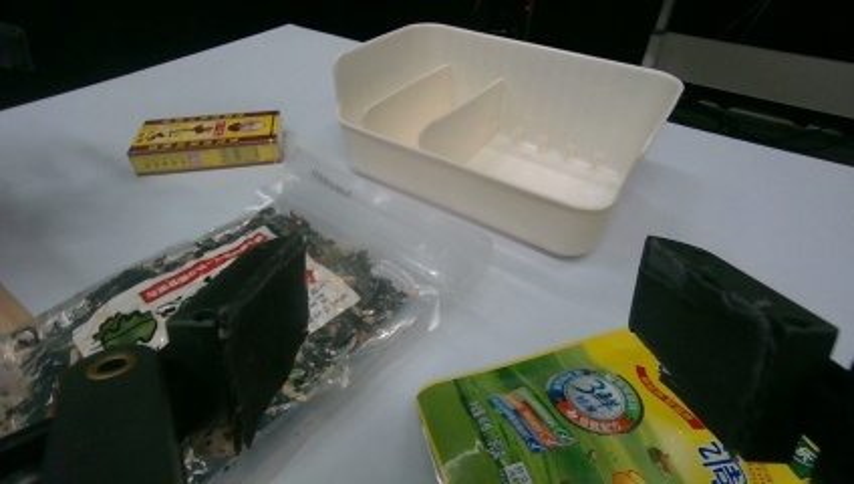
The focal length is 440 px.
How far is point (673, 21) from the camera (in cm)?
149.8
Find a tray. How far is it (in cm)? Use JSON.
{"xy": [562, 228], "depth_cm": 27.9}
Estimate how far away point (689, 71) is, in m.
1.490
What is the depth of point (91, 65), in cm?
95.0
